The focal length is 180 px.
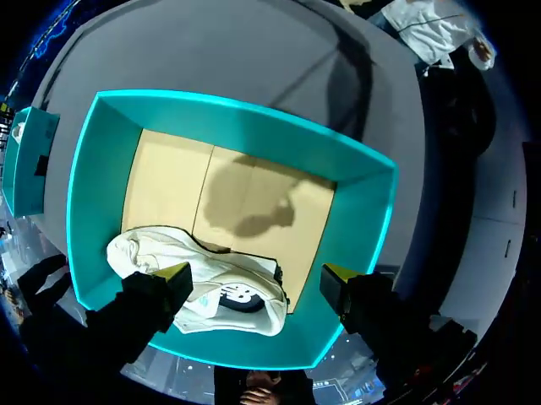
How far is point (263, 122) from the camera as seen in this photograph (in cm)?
15.6

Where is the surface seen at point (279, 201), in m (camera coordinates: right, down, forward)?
(0.022, -0.001, 0.283)

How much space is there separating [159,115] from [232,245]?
220 millimetres

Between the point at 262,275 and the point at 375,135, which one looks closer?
the point at 262,275

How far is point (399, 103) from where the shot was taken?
1.033 ft

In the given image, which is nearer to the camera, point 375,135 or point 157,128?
point 157,128

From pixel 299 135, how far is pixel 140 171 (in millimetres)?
261

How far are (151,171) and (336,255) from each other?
1.053 feet

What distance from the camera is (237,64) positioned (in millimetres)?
264

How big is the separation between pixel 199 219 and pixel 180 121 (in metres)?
0.152

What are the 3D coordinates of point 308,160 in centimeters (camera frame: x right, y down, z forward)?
(5.7, -5.5, 22.9)

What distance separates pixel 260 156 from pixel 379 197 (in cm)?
17.6

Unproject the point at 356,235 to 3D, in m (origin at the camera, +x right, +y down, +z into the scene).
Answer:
(0.118, 0.044, 0.208)

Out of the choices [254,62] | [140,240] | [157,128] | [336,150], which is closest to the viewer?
[336,150]

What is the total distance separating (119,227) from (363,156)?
38.8 centimetres

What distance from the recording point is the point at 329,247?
264mm

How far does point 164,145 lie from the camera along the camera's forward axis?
9.95 inches

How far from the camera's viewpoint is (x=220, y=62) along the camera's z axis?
260 mm

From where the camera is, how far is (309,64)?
0.923 ft

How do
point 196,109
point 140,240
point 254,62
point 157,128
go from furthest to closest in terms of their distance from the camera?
point 254,62 → point 157,128 → point 140,240 → point 196,109

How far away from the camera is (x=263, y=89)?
274 mm

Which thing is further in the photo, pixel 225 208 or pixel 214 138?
pixel 225 208

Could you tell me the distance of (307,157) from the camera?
0.217 metres
